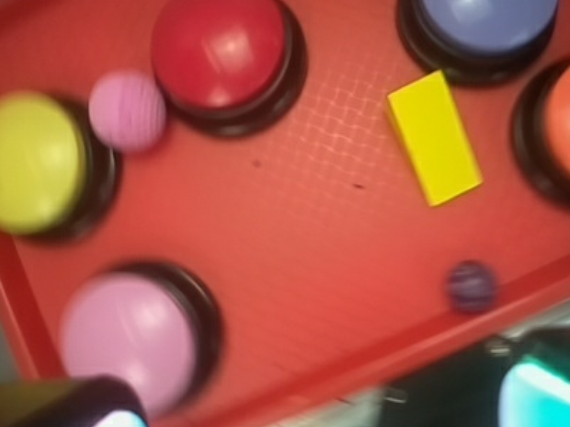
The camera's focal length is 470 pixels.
**Find the pink dimpled ball. Give the pixel, then the depth in millimeters. It may not be in the frame, in which case answer n/a.**
<129, 110>, 255 millimeters

**At which pixel can you see a pink button, and how far away, in millimeters? It may not be in the frame, in which case answer n/a.**
<129, 342>, 240 millimeters

**How far away does pixel <499, 366> sit from the point where this was shot (millimeters)?**
232 millimeters or so.

**Camera distance of pixel <176, 369> (millimeters)?**
Somewhere near 239 millimeters.

